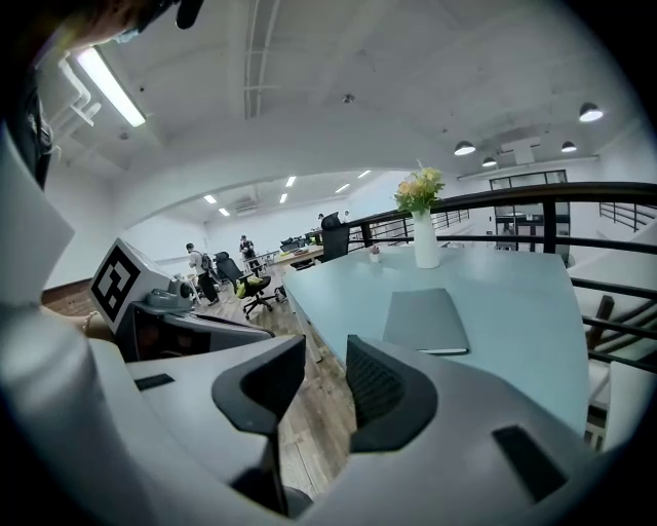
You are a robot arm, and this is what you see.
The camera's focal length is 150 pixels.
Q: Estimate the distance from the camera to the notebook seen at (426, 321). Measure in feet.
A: 0.9 feet.
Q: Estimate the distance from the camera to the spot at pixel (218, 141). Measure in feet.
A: 6.3 feet.
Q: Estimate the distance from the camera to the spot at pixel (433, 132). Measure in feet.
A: 9.6 feet.
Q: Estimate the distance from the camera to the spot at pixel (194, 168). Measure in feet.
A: 6.2 feet.
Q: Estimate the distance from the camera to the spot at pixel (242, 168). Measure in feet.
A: 7.3 feet.
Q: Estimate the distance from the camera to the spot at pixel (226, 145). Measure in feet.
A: 6.5 feet.
